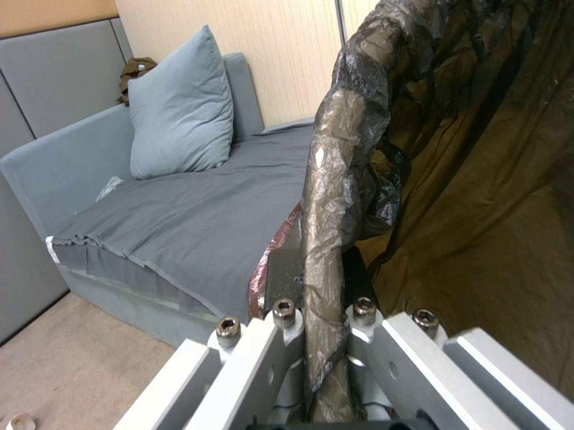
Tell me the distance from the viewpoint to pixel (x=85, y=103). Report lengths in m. 1.400 m.
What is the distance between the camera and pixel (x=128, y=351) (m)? 0.853 m.
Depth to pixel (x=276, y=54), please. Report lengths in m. 1.100 m.
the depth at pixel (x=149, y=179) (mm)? 1167 mm.
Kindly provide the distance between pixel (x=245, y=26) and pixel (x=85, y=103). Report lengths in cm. 87.4 cm.
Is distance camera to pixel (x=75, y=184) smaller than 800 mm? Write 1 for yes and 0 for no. 0
